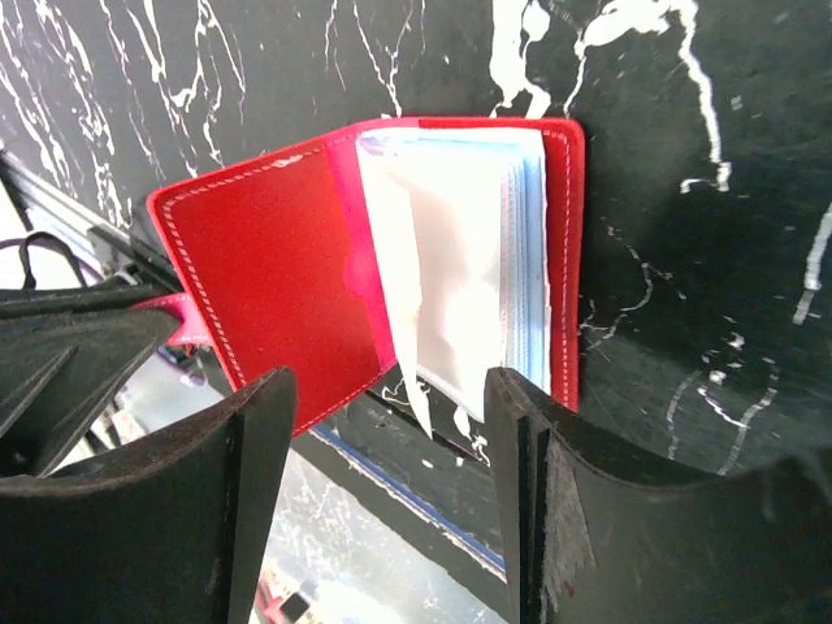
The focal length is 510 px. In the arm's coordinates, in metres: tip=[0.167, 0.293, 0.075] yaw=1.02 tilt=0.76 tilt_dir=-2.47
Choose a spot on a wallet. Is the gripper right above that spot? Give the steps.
Wallet: pixel (336, 259)
Going straight down, the gripper lands at: (470, 312)
Error right in the image ≈ -0.051 m
Error up in the image ≈ 0.007 m
Image right, in the arm's axes = (cos(yaw), sin(yaw)) = (cos(1.02), sin(1.02)) = (0.523, 0.852)
Image up, in the arm's axes = (-sin(yaw), cos(yaw)) = (-0.852, 0.523)
Move = error right * image right + error up * image up = -0.051 * (0.523, 0.852) + 0.007 * (-0.852, 0.523) = (-0.033, -0.040) m
Goal = tip + move = (0.167, 0.293) + (-0.033, -0.040) = (0.134, 0.253) m
Distance to move = sqrt((-0.033)^2 + (-0.040)^2) = 0.052 m
Lined up (within 0.02 m)? 0.052 >= 0.02, so no
